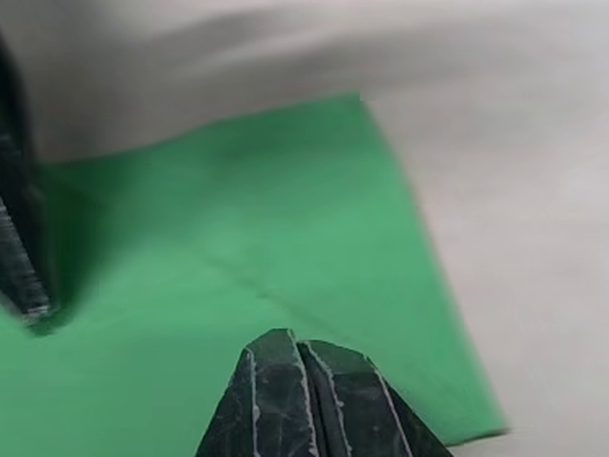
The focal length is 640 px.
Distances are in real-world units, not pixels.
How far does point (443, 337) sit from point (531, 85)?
0.068 metres

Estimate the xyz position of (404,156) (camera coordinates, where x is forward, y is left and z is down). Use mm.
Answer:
(130, -20, -14)

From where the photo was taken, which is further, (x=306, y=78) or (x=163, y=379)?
(x=306, y=78)

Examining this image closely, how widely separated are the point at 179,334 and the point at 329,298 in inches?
1.03

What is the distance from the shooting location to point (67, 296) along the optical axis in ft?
0.347

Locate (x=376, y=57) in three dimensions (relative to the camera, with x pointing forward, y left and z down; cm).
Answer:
(14.7, -1.6, -3.8)

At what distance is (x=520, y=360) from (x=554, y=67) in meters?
0.075

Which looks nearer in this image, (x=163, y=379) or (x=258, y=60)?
(x=163, y=379)

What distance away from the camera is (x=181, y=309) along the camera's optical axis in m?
0.106

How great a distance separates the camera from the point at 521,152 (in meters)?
0.133

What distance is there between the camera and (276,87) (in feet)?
0.457

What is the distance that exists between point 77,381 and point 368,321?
1.91 inches

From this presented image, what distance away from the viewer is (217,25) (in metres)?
0.150

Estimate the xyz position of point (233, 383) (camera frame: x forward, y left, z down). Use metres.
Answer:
(0.079, 0.009, 0.020)

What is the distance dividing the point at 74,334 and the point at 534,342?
0.076 m

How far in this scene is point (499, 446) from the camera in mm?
97

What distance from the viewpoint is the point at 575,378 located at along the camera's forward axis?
0.104 metres

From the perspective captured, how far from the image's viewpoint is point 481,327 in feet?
0.356

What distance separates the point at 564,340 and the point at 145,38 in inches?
4.21

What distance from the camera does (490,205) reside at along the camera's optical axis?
0.124 metres
